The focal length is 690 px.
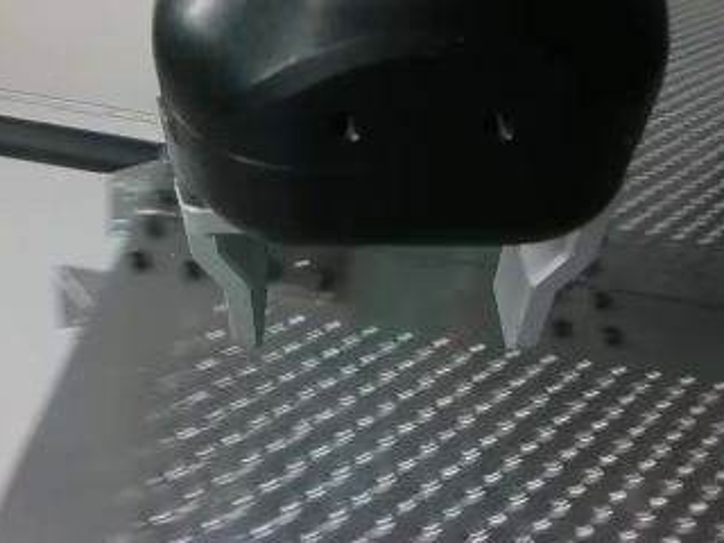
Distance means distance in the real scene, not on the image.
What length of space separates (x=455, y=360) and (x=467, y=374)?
11 millimetres

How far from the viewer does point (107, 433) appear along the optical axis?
11.51 inches

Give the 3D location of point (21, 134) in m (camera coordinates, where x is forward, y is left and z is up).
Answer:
(0.493, 0.246, 0.099)

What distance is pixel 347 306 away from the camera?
0.381m

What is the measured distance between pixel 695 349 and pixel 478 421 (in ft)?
0.518

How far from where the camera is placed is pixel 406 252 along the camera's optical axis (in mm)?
425

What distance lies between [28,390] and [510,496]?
0.740ft

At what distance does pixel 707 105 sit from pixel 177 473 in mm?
621

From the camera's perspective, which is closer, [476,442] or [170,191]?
[476,442]

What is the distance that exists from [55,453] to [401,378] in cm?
16.4

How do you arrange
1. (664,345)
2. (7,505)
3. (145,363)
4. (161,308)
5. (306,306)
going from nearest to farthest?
(7,505) < (145,363) < (161,308) < (306,306) < (664,345)

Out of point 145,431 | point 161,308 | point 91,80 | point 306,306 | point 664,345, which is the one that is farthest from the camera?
point 91,80

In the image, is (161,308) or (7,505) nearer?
(7,505)

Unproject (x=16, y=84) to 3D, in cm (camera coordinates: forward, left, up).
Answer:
(53.5, 27.0, 14.6)

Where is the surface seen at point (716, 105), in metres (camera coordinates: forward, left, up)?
(0.686, -0.342, 0.160)

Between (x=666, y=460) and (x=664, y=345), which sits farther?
(x=664, y=345)

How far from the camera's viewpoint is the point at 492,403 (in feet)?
1.142

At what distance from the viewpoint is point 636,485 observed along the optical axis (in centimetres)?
32.7

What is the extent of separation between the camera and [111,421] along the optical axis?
11.68 inches

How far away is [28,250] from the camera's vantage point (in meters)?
0.394

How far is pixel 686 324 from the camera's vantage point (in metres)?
0.425

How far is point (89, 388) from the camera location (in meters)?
0.308

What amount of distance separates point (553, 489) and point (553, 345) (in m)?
0.096
